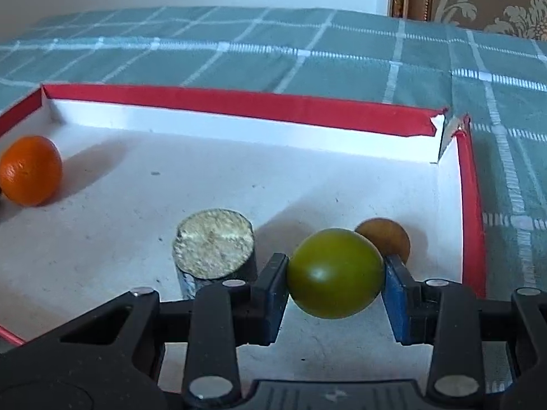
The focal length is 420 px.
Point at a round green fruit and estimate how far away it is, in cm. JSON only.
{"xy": [333, 276], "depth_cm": 12.2}
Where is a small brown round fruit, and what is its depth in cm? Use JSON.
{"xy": [393, 241], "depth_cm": 17.4}
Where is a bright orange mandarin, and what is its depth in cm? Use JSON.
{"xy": [29, 171], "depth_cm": 19.2}
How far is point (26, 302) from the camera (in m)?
0.153
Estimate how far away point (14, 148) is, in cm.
19.3
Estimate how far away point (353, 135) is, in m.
0.254
